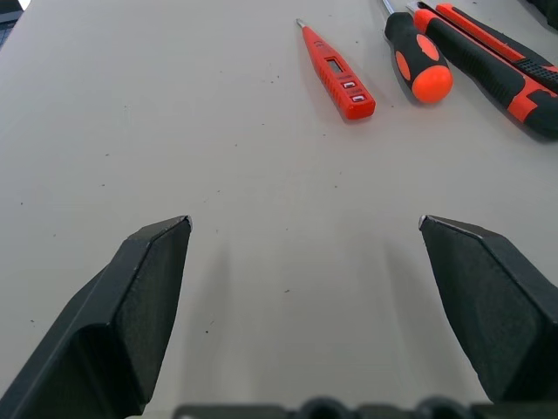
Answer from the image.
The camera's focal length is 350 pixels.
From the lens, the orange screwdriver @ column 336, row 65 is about 0.21m away.
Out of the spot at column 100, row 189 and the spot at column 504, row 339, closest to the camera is the spot at column 504, row 339.
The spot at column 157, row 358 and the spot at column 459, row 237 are 0.08m apart.
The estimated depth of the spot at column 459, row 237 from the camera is 0.08m.
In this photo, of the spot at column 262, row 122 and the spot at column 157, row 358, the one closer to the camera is the spot at column 157, row 358.
